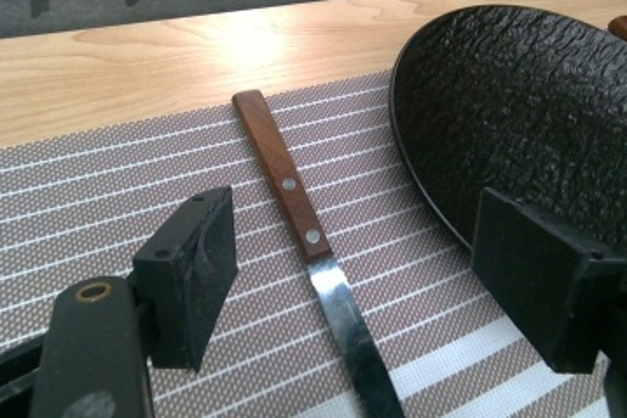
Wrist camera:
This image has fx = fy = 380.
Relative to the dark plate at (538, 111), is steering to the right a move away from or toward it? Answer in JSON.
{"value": "toward"}
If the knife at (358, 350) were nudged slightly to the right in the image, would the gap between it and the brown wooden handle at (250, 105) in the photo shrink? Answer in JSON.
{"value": "no"}
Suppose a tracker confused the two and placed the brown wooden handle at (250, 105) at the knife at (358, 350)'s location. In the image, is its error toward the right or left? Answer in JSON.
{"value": "right"}
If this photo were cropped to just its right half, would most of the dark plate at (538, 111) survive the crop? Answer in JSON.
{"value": "yes"}
